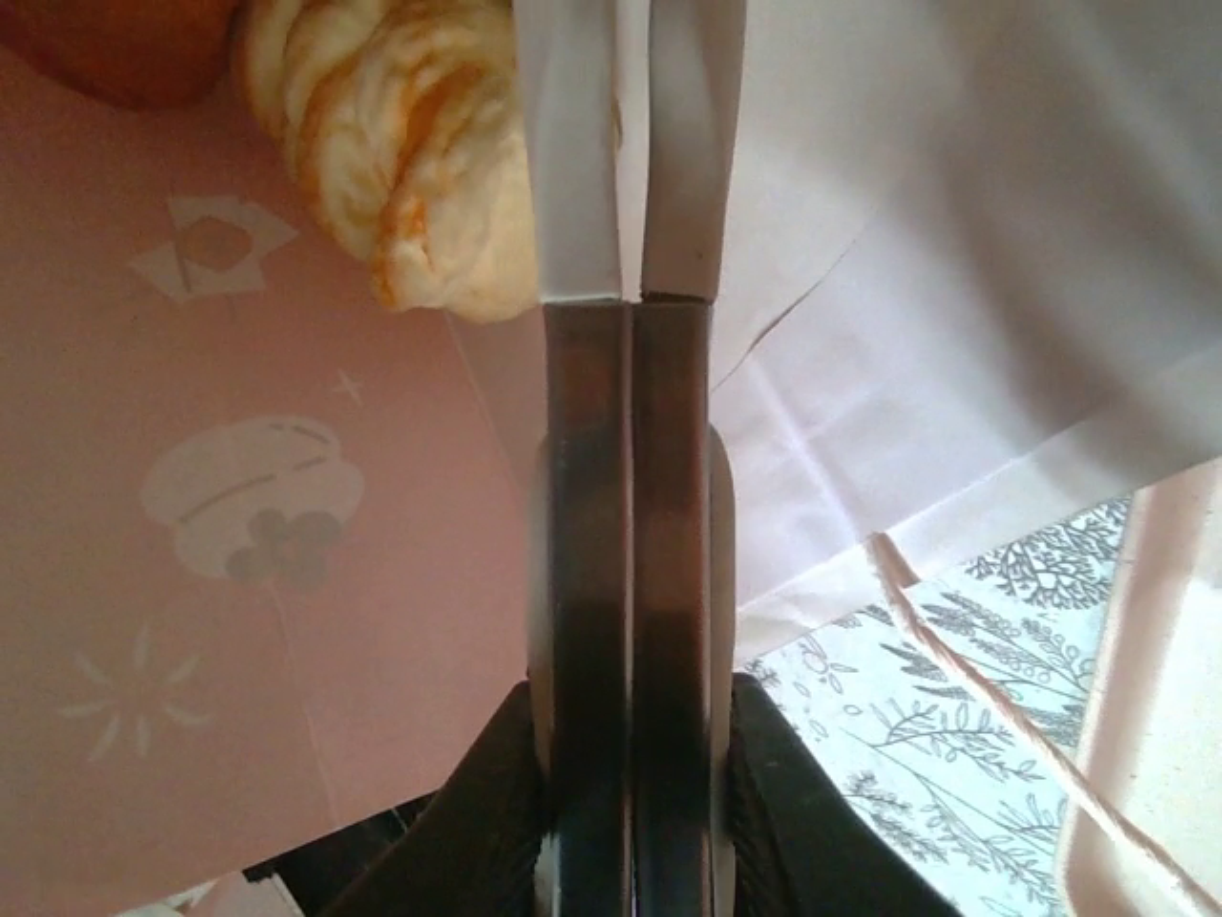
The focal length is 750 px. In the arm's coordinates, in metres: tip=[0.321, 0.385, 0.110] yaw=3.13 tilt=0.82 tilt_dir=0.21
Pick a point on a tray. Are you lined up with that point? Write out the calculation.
Tray: pixel (1152, 730)
Going straight down, the gripper lands at: (975, 421)
Gap right in the image ≈ 0.052 m
Gap up in the image ≈ -0.050 m
Image right, in the arm's axes = (cos(yaw), sin(yaw)) = (cos(3.13), sin(3.13)) = (-1.000, 0.012)
Image up, in the arm's axes = (-sin(yaw), cos(yaw)) = (-0.012, -1.000)
Move = gap right × image right + gap up × image up = 0.052 × (-1.000, 0.012) + (-0.050) × (-0.012, -1.000) = (-0.051, 0.051) m
New position = tip + move = (0.321, 0.385) + (-0.051, 0.051) = (0.270, 0.436) m
Distance to move = √((-0.051)² + 0.051²) = 0.072 m
Lined up (within 0.02 m)? 0.072 ≥ 0.02, so no
